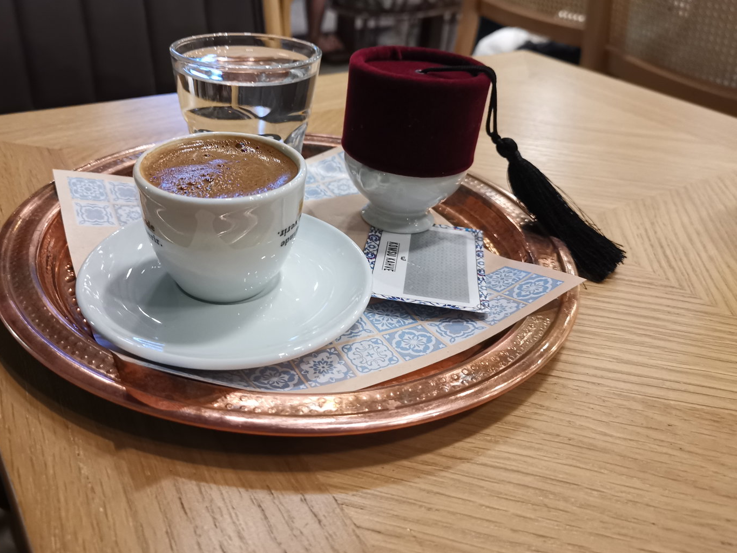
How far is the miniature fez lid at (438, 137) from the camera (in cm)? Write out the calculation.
Endpoints: (344, 113), (625, 258)
Physical size ≈ 16.1 cm
Apparent size = √((625 - 344)² + (258 - 113)²) = 316 px
Focal length ≈ 670 px
Depth = focal length · physical size / apparent size = 670 · 16.1 / 316 = 34.1 cm
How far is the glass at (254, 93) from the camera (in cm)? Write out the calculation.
Endpoints: (172, 63), (320, 63)
Physical size ≈ 8.2 cm
Apparent size = 320 - 172 = 148 px
Depth = focal length · physical size / apparent size = 670 · 8.2 / 148 = 37.1 cm
